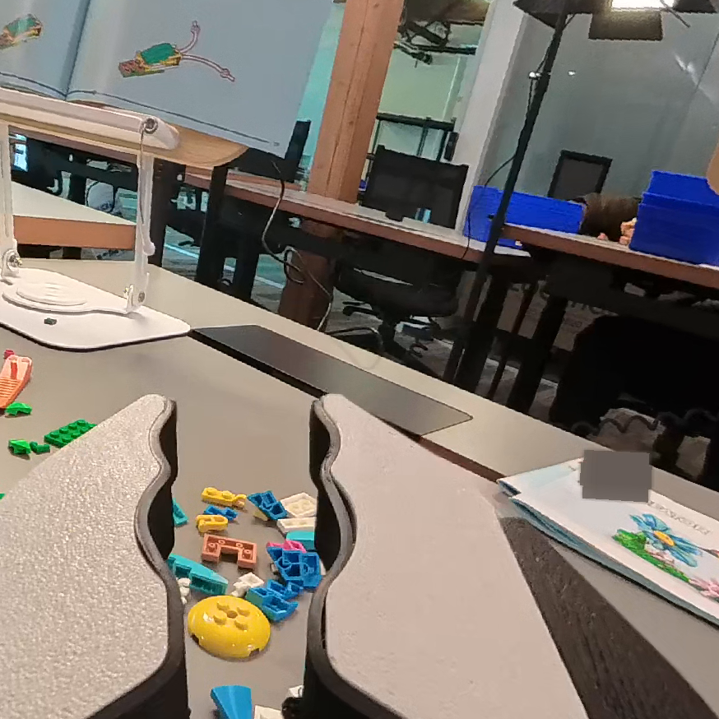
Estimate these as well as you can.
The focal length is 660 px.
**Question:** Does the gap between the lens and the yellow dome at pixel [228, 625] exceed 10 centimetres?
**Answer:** Yes

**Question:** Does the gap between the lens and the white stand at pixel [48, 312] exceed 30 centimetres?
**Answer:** Yes

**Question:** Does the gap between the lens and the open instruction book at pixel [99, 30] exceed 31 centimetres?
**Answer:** Yes

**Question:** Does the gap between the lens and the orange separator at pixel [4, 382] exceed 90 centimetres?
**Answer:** No

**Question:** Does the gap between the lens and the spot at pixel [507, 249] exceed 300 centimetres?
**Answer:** No

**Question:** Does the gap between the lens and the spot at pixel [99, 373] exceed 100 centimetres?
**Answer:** No

